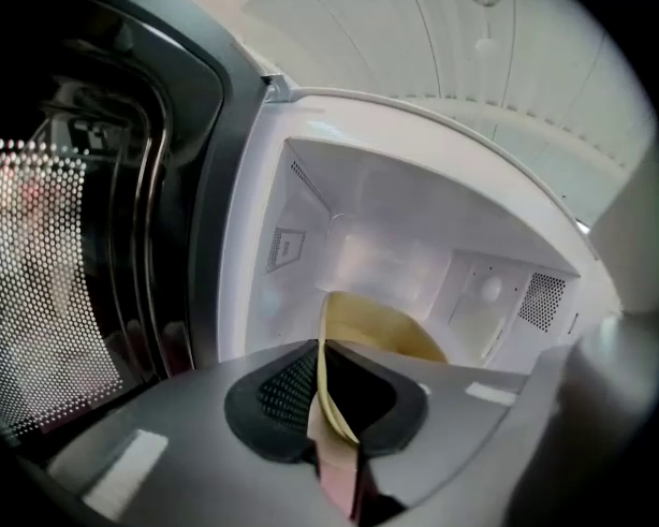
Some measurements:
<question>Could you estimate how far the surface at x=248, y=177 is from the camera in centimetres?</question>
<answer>7.4 centimeters</answer>
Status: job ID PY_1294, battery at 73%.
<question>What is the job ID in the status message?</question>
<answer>PY_1294</answer>
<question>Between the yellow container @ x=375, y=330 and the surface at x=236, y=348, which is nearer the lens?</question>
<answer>the surface at x=236, y=348</answer>
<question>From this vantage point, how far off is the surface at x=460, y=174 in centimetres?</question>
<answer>6.6 centimeters</answer>
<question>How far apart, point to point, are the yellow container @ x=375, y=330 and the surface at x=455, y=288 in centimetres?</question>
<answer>21.3 centimeters</answer>
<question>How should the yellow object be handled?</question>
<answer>Grip it firmly but gently by its rim and keep it level so that it doesn't tip or knock against the microwave.</answer>
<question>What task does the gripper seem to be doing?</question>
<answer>Moving a yellow container at a microwave</answer>
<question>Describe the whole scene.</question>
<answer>A gripper with dark, textured fingers is holding a yellow, curved object in front of an open microwave. The microwave has a pale interior, and its dark door with a perforated screen is swung open on the left. The view is through a wide-angle lens, with a pale, panelled surface in the background.</answer>
